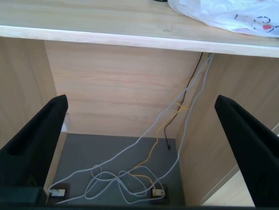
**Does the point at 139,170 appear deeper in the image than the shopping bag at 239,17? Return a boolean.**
True

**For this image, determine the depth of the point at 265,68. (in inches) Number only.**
22.8

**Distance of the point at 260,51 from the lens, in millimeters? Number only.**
321

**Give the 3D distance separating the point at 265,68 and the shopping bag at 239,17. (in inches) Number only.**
12.4

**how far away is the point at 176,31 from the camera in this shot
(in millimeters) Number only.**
328

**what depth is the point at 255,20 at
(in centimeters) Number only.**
33.2

